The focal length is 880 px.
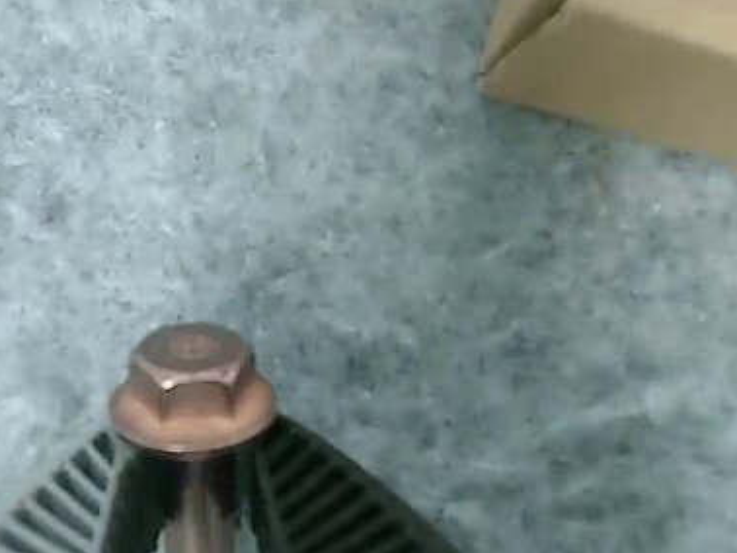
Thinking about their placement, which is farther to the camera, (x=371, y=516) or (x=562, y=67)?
(x=562, y=67)

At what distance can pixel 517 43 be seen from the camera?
0.160 meters

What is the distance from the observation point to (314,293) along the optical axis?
0.162 meters

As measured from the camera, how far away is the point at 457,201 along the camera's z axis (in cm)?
16.5

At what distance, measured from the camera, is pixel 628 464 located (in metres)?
0.166

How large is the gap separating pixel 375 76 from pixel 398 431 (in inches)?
2.62

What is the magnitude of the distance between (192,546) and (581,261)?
92mm

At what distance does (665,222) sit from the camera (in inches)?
6.88

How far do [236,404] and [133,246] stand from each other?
0.051 metres

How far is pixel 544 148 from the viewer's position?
0.568 ft

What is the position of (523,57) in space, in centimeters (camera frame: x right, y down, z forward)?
(2.7, -3.8, 16.2)

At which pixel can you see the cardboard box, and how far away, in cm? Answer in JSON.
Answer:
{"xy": [702, 37], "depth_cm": 14.6}

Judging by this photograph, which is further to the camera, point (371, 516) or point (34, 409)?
point (34, 409)

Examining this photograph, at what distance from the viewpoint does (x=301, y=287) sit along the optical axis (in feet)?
0.529

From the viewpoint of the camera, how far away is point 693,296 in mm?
173

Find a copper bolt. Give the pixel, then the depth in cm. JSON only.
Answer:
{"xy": [193, 392], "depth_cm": 11.2}

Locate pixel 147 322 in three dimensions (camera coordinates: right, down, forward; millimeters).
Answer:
(-39, 8, 153)
